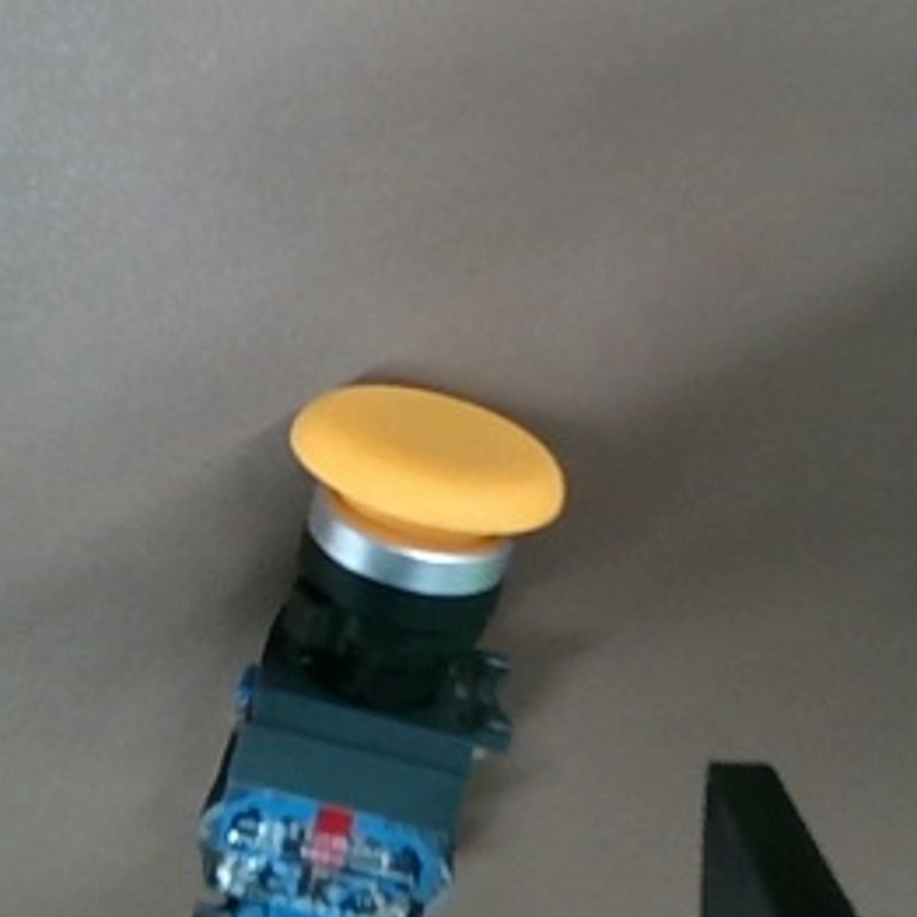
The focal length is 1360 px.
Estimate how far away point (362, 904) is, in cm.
19.4
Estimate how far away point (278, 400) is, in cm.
21.0
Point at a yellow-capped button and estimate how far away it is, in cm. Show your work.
Location: (425, 463)
Endpoints: (292, 427), (561, 506)
Size in the image = sqrt((561 - 292)^2 + (506 - 427)^2) = 280 px
Actual size ≈ 3.8 cm
Distance = focal length * actual size / size in the image = 1360 * 3.8 / 280 = 18.5 cm
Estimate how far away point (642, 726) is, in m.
0.217
